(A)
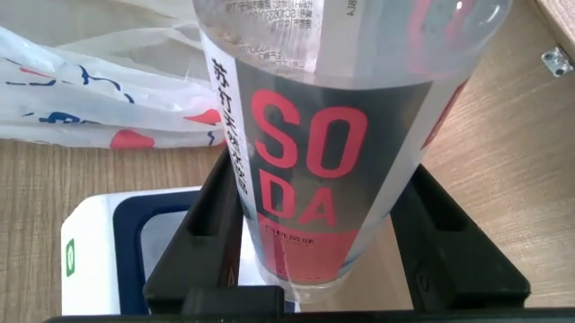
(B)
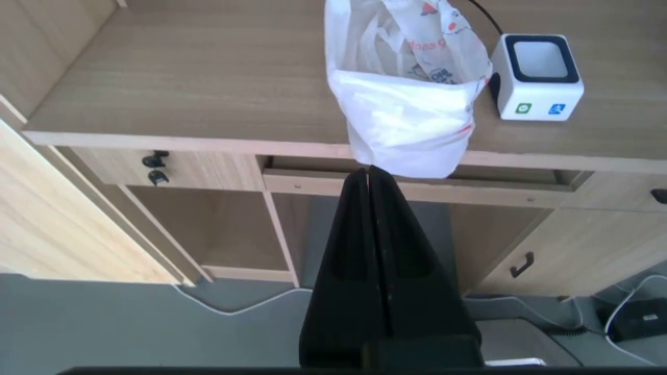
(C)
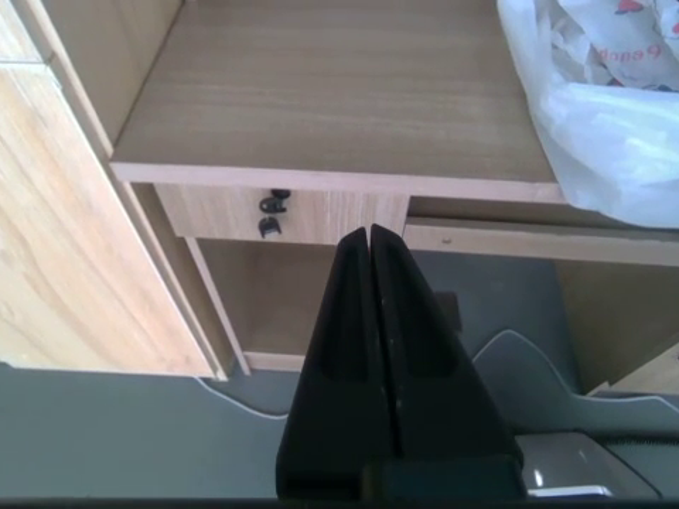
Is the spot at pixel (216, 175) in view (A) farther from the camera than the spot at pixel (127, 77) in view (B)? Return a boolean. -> false
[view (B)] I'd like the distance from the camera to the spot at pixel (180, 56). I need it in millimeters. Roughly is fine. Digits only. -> 575
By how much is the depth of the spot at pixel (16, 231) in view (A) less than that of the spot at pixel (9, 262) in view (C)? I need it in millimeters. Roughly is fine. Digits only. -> 480
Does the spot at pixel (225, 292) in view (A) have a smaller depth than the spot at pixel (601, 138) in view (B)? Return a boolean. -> true
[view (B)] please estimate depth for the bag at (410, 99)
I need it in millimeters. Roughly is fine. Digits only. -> 373
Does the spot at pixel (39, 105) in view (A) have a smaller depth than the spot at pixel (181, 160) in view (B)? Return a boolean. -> true
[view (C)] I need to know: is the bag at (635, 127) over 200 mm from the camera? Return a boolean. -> true
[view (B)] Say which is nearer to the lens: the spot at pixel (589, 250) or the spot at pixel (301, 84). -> spot at pixel (301, 84)
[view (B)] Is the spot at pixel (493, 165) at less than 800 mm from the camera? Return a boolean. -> true
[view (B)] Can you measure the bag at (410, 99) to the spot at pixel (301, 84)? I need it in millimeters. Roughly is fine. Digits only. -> 216
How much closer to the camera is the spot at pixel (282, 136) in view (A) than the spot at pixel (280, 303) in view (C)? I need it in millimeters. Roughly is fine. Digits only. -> 989
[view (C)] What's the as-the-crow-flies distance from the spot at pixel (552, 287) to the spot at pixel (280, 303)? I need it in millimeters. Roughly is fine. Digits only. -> 702
